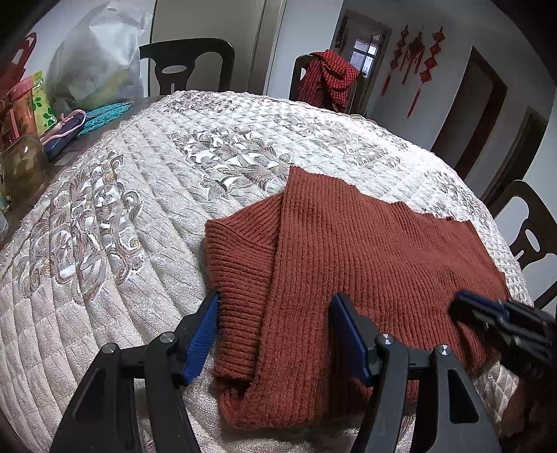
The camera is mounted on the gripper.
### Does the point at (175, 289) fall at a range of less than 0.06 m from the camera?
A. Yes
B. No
B.

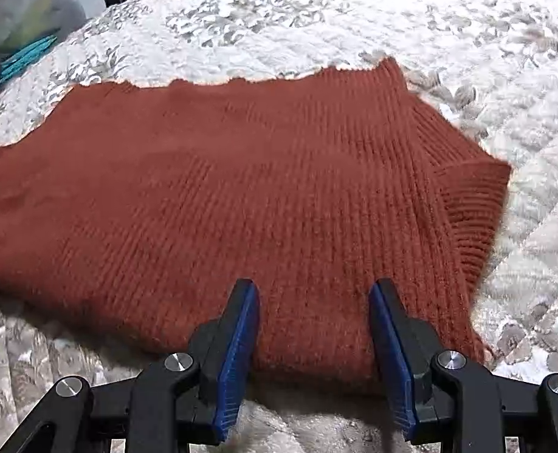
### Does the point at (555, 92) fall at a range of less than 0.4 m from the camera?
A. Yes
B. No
A.

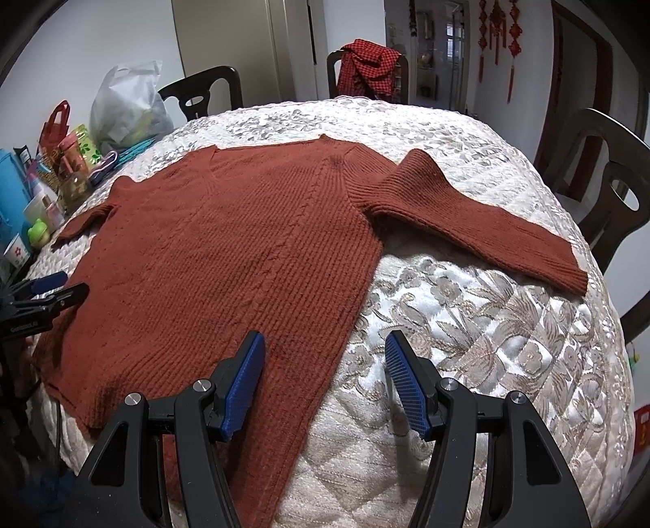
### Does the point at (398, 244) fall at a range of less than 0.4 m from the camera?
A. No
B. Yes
B.

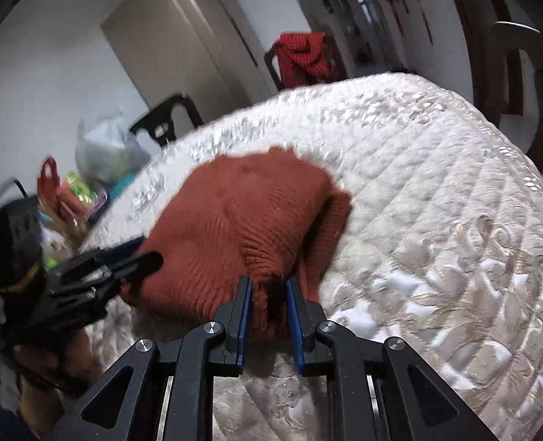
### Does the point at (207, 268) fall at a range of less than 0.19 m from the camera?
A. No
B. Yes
B.

